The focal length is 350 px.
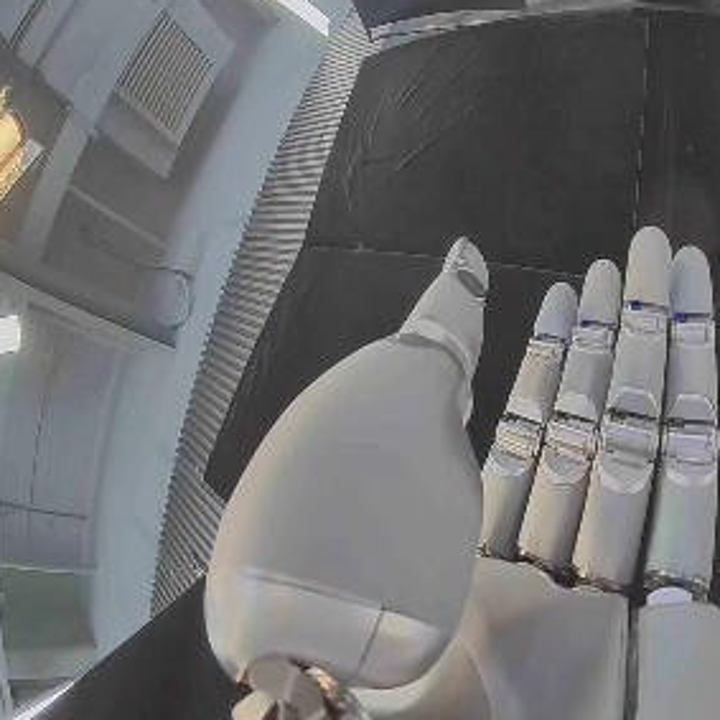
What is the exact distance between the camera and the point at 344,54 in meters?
1.375

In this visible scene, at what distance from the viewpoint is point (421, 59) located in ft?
3.413

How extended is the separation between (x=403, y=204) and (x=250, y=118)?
117.2cm

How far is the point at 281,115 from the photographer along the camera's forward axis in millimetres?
1547

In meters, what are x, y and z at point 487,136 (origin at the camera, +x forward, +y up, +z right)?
(0.796, 0.485, 0.318)

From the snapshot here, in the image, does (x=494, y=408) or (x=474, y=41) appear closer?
(x=494, y=408)

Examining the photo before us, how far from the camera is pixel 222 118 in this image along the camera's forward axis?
1623mm

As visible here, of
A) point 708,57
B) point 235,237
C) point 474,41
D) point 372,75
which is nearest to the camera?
point 708,57

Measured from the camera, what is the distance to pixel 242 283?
1.336 m

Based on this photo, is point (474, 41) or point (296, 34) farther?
point (296, 34)

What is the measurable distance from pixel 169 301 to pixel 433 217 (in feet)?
4.236

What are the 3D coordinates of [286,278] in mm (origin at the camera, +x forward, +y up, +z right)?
(1153, 217, -253)

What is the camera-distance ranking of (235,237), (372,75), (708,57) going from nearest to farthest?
(708,57), (372,75), (235,237)

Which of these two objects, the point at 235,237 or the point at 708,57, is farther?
the point at 235,237

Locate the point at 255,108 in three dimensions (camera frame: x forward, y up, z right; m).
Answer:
(1.602, 1.025, -0.586)

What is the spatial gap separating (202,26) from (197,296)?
115.4 cm

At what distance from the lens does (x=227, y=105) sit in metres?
1.632

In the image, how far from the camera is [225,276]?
1450mm

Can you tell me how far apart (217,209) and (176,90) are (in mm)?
567

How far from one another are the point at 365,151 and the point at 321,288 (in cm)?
40.5

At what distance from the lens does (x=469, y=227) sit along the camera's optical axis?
0.764 metres

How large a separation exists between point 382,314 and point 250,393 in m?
0.514

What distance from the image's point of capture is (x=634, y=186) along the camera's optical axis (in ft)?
1.745
